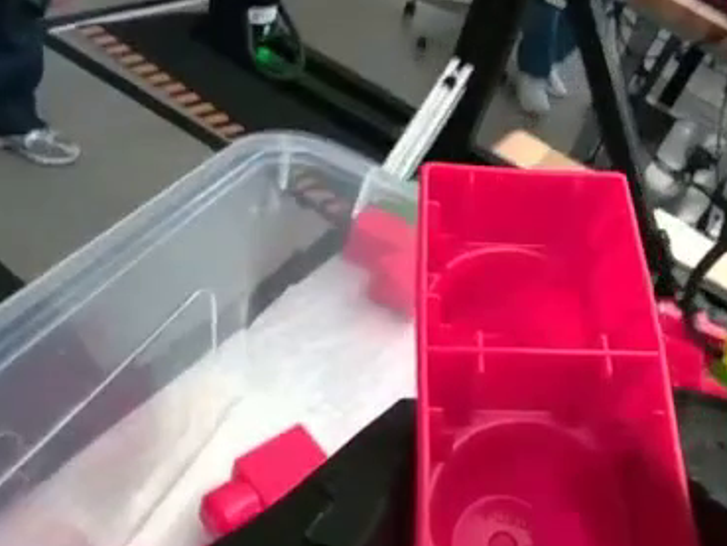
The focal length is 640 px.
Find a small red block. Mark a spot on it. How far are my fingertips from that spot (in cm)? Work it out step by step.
Where the fingertips would meet: pixel (509, 442), depth: about 10.9 cm
Small red block: pixel (284, 460), depth: about 29.5 cm
Forward = object depth - fingertip depth = 29.5 - 10.9 = 18.6 cm
Right of the fingertips: about -8.6 cm
Down from the fingertips: about 4.0 cm
Distance = sqrt(forward^2 + right^2 + down^2) = sqrt(18.6^2 + (-8.6)^2 + 4.0^2) = 20.9 cm
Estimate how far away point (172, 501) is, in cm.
29.7
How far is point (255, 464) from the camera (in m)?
0.288
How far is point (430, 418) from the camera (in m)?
0.083
